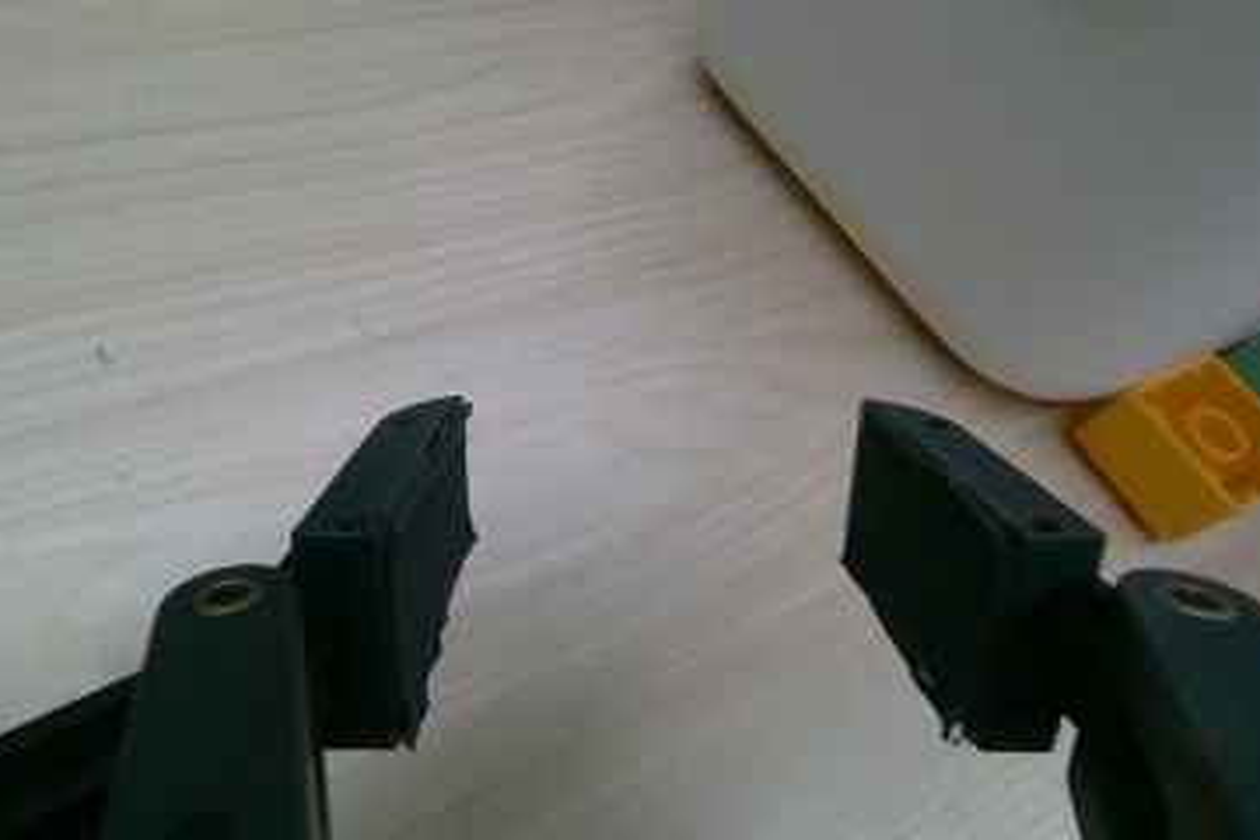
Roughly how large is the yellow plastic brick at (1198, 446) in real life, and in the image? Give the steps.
Physical size ≈ 3.7 cm
Opposite edges: (1127, 500), (1258, 401)
Apparent size = √((1258 - 1127)² + (500 - 401)²) = 164 px
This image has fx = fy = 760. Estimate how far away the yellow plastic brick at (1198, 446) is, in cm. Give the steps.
Depth = focal length · physical size / apparent size = 760 · 3.7 / 164 = 17.1 cm
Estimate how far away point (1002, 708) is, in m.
0.072
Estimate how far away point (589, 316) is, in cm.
18.2
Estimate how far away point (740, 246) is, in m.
0.203
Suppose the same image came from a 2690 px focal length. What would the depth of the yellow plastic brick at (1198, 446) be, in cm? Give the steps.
Depth = focal length · physical size / apparent size = 2690 · 3.7 / 164 = 60.7 cm
